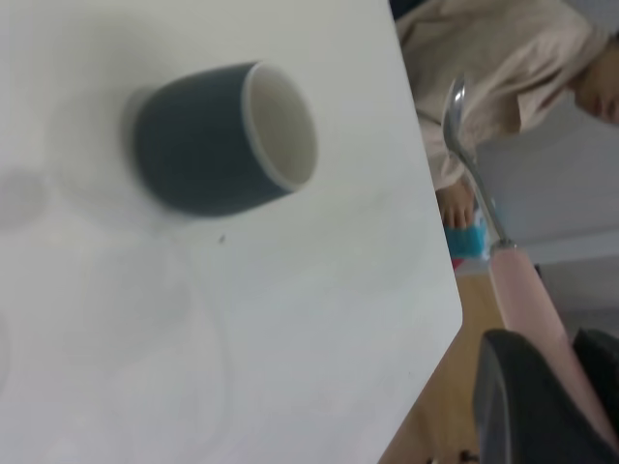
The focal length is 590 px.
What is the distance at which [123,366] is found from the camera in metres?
0.332

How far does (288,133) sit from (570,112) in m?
1.278

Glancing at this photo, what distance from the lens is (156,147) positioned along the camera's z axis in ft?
1.150

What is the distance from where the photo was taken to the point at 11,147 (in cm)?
29.6

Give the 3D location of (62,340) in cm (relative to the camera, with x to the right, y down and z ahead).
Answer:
(-12.8, 5.2, 30.2)

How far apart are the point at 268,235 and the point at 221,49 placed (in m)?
0.150

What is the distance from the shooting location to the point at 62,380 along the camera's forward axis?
0.298 m

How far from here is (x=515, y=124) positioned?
48.60 inches

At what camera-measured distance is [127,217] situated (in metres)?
0.352

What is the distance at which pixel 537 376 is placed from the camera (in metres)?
0.103

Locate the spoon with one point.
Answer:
(497, 246)

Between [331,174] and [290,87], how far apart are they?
0.229 meters

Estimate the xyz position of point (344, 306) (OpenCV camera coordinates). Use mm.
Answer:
(28, 66, 570)

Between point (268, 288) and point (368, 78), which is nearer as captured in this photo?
point (268, 288)

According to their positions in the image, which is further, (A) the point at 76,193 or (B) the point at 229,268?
(B) the point at 229,268

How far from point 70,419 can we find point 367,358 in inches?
13.56

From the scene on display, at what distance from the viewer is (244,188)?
1.115 ft
